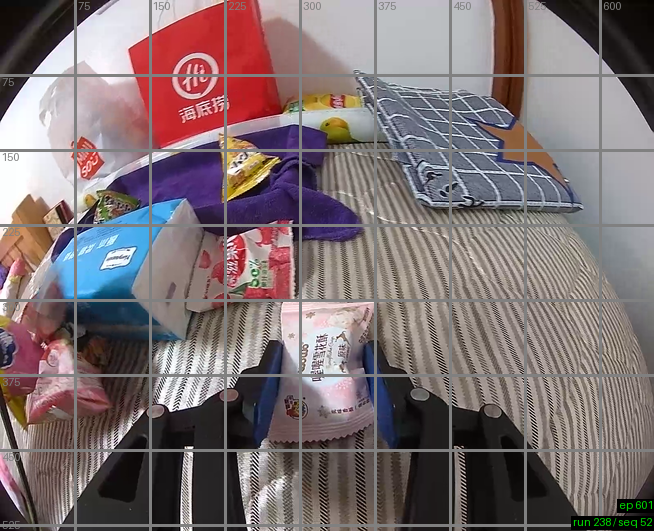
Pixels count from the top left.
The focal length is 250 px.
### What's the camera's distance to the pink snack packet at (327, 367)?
Roughly 101 millimeters

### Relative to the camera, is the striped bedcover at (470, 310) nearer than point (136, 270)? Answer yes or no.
No

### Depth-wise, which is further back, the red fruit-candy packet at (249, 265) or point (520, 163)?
Point (520, 163)

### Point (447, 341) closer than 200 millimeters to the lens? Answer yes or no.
Yes

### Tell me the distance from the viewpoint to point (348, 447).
Roughly 96 millimeters

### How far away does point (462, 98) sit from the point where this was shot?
Roughly 289 millimeters

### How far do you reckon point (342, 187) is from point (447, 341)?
Roughly 178 millimeters

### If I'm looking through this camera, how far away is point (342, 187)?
Roughly 238 millimeters

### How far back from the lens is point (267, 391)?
Roughly 86 millimeters

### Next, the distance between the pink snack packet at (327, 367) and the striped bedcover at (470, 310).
Roughly 97 millimeters

